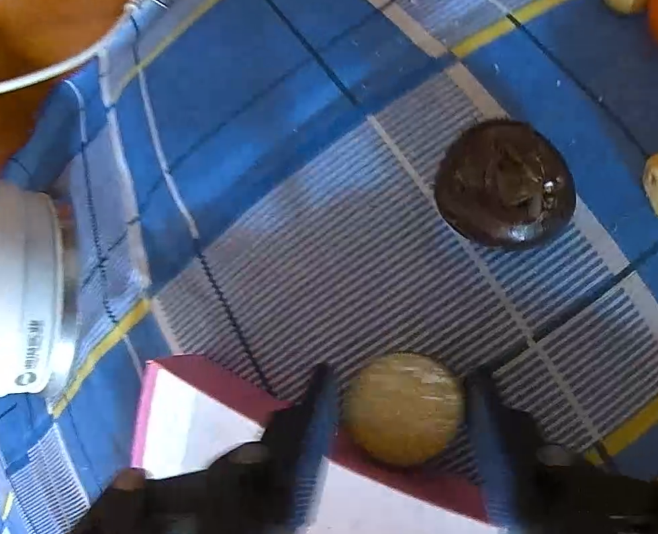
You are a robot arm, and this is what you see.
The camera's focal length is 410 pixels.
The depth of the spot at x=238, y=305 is seventeen centimetres.
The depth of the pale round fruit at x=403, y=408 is twelve centimetres.
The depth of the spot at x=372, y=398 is twelve centimetres.
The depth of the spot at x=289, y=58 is eighteen centimetres.
